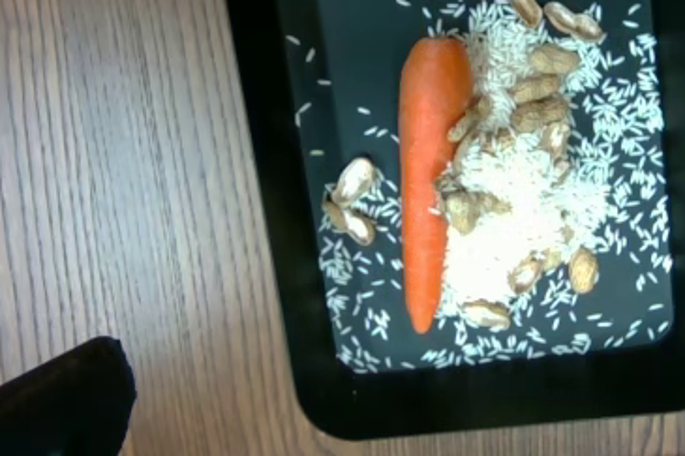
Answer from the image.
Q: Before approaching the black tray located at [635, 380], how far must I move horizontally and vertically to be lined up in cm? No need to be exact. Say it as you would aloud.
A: right ten centimetres and down fifteen centimetres
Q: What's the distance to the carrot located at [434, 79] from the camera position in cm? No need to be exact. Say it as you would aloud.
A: twenty-five centimetres
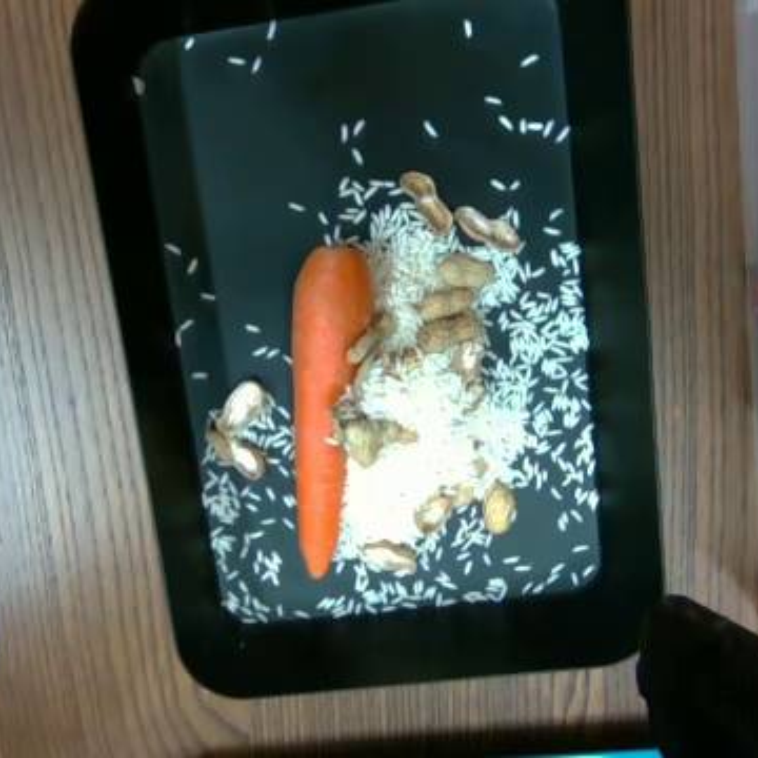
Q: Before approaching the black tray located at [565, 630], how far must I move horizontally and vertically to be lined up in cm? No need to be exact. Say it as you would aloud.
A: right eleven centimetres and down fifteen centimetres
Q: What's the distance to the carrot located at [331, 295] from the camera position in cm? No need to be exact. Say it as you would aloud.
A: twenty-five centimetres
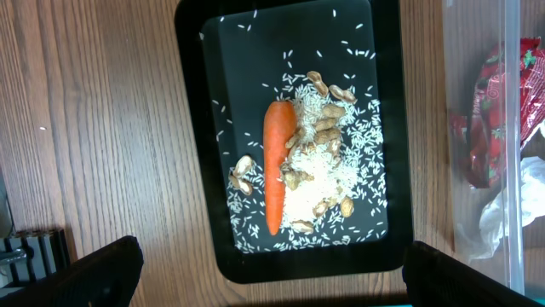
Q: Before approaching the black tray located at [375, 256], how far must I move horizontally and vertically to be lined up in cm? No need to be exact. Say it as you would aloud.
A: right eleven centimetres and down sixteen centimetres
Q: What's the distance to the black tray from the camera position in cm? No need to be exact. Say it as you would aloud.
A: twenty-nine centimetres
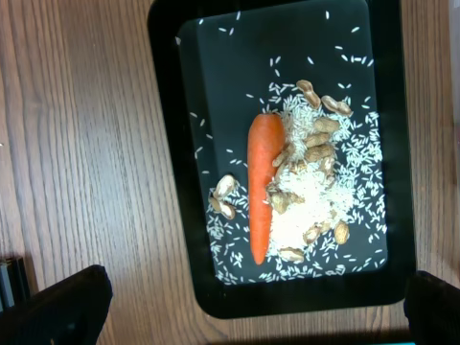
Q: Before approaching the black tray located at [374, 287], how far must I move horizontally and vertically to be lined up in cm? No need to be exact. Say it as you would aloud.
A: right eleven centimetres and down sixteen centimetres
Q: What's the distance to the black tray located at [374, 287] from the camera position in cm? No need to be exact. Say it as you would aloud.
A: twenty-nine centimetres
